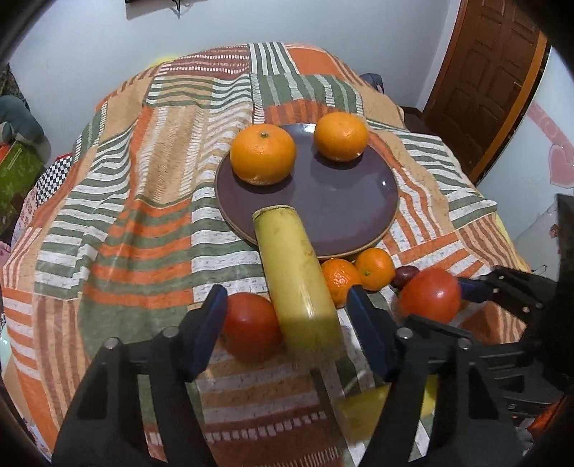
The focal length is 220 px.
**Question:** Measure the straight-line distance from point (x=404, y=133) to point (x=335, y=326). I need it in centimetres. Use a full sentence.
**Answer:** The Euclidean distance from point (x=404, y=133) to point (x=335, y=326) measures 33.0cm.

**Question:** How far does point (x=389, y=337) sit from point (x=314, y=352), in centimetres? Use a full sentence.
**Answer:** The straight-line distance between point (x=314, y=352) and point (x=389, y=337) is 4.6cm.

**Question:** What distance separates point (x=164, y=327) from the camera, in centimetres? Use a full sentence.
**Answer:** The z-distance from the camera to point (x=164, y=327) is 14.5cm.

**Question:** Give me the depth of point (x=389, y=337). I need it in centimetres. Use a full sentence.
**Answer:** From the viewpoint of this photo, point (x=389, y=337) is 7.3cm away.

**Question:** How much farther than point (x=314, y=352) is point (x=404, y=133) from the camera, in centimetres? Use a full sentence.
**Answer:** The difference in camera distance, point (x=404, y=133) minus point (x=314, y=352), is 19.7cm.

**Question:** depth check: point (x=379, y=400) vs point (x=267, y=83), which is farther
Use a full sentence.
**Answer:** Of point (x=379, y=400) and point (x=267, y=83), the one sitting further away is point (x=267, y=83).

